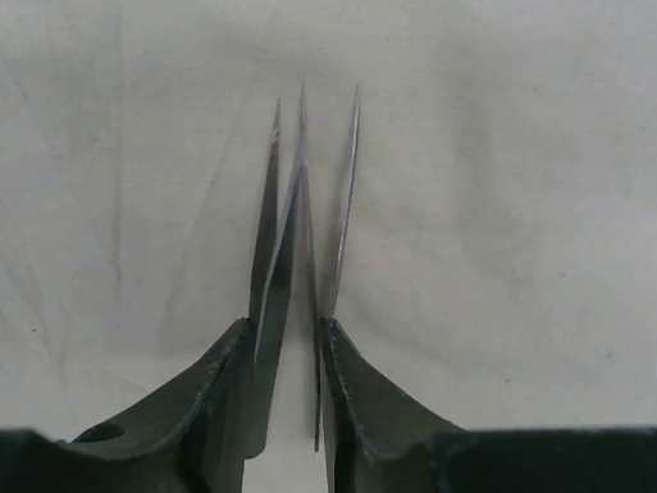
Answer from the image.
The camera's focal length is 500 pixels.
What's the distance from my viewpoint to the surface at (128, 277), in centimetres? Looks like 16.3 centimetres.
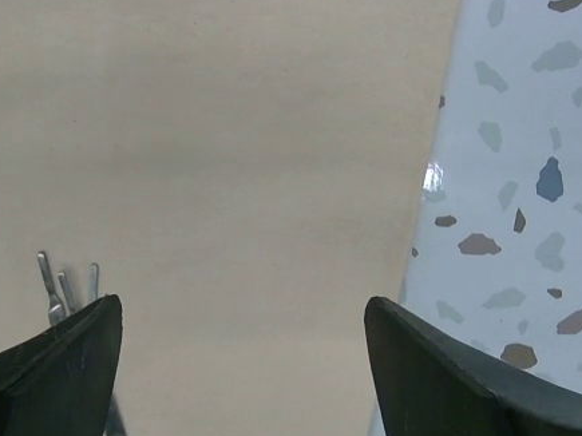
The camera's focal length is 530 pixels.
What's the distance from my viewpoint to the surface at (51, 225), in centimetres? Looks like 25.3 centimetres.
